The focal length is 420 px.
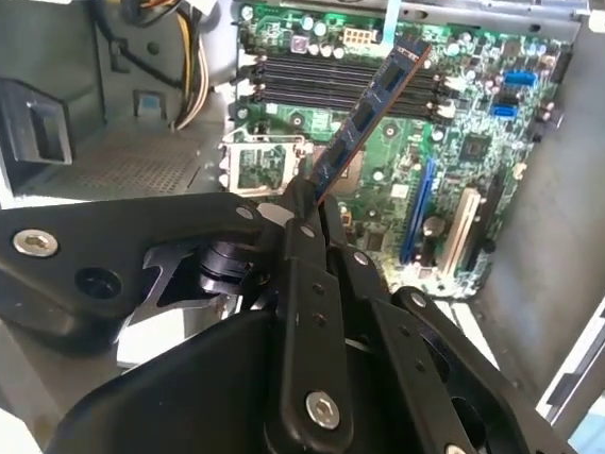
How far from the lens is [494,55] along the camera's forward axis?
30.6 centimetres

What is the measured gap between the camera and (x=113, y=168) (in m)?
0.25

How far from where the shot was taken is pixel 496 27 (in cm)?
30.3

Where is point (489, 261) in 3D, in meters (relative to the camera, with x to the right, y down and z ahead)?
(0.176, 0.032, 0.399)

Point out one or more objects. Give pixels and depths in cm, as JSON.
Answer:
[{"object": "ram", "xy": [372, 106], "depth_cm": 14.4}]

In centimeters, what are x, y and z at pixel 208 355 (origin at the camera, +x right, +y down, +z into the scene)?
(-1.6, 2.2, 7.2)

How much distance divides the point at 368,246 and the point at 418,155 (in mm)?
95

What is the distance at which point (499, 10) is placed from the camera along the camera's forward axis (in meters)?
0.30

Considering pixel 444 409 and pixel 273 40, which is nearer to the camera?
pixel 444 409

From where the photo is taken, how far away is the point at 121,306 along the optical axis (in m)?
0.07

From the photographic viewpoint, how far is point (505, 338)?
0.37m

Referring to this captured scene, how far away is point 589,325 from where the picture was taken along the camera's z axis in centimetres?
24.2

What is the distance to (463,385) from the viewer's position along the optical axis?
0.09 m

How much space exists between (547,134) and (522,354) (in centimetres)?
17.7

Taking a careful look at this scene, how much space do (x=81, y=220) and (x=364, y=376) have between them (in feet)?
0.20

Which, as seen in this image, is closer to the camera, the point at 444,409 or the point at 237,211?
the point at 444,409

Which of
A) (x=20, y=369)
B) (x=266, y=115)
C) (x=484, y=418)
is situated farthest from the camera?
(x=266, y=115)

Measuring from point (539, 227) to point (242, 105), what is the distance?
9.92 inches
